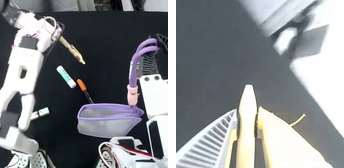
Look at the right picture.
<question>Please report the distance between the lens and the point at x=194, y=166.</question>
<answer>8.2 cm</answer>
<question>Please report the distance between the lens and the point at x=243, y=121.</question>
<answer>13.3 cm</answer>
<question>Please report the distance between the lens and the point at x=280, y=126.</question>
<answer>11.7 cm</answer>
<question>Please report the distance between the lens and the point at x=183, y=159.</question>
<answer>8.4 cm</answer>
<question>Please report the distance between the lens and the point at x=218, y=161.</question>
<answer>8.6 cm</answer>
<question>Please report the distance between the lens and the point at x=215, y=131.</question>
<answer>10.9 cm</answer>
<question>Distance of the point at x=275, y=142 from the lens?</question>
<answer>10.0 cm</answer>
